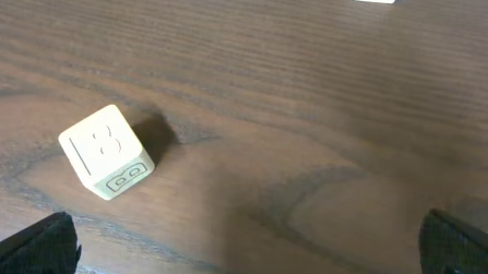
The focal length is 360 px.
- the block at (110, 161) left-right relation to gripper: left
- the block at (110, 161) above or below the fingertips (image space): above
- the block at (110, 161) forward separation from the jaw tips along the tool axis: 2.4 inches
